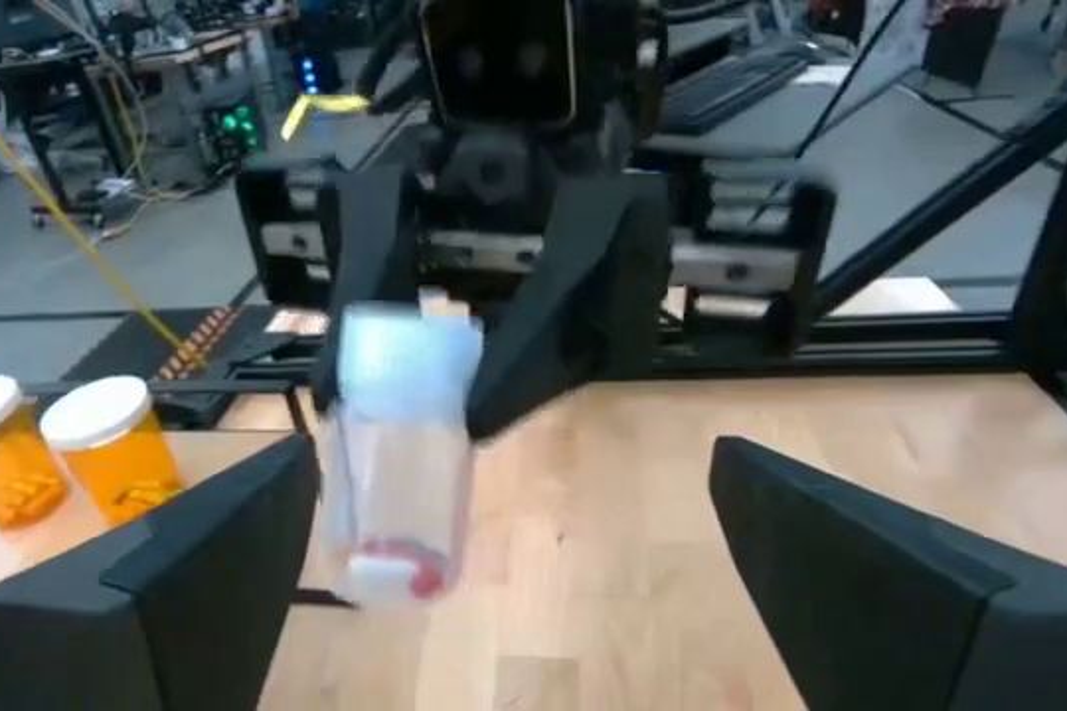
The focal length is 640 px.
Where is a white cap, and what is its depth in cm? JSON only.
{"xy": [97, 413], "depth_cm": 27.5}
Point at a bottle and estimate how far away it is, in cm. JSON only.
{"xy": [396, 451], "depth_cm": 13.2}
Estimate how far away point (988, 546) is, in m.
0.066
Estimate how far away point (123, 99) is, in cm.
398.6
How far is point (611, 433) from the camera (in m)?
0.535
